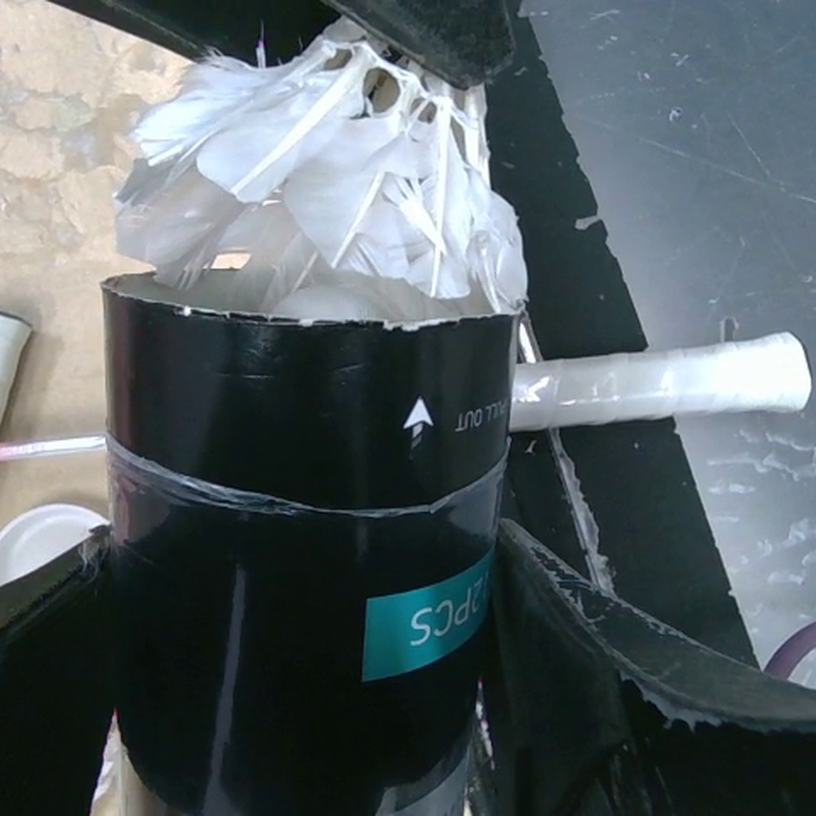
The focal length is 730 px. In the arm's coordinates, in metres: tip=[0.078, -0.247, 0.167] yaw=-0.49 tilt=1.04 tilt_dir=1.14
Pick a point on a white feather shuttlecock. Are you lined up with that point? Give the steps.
White feather shuttlecock: at (311, 170)
Going straight down, the gripper lands at: (322, 538)
Gap right in the picture ≈ 0.008 m
Gap up in the picture ≈ 0.047 m
Picture right, in the arm's axes = (cos(yaw), sin(yaw)) = (cos(-0.49), sin(-0.49)) = (0.882, -0.471)
Picture up, in the arm's axes = (-sin(yaw), cos(yaw)) = (0.471, 0.882)
Move = gap right × picture right + gap up × picture up = 0.008 × (0.882, -0.471) + 0.047 × (0.471, 0.882) = (0.029, 0.038) m
New position = tip + move = (0.078, -0.247) + (0.029, 0.038) = (0.107, -0.209) m
Length of the move = √(0.029² + 0.038²) = 0.048 m
Lined up (within 0.02 m)? 0.048 ≥ 0.02, so no
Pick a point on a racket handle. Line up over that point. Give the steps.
Racket handle: at (748, 374)
Going straight down, the gripper lands at: (322, 538)
Gap right in the picture ≈ 0.140 m
Gap up in the picture ≈ 0.065 m
Picture right, in the arm's axes = (cos(yaw), sin(yaw)) = (cos(-0.49), sin(-0.49)) = (0.882, -0.471)
Picture up, in the arm's axes = (-sin(yaw), cos(yaw)) = (0.471, 0.882)
Move = gap right × picture right + gap up × picture up = 0.140 × (0.882, -0.471) + 0.065 × (0.471, 0.882) = (0.154, -0.009) m
New position = tip + move = (0.078, -0.247) + (0.154, -0.009) = (0.232, -0.256) m
Length of the move = √(0.154² + (-0.009)²) = 0.154 m
Lined up to begin with (within 0.02 m)? 0.154 ≥ 0.02, so no
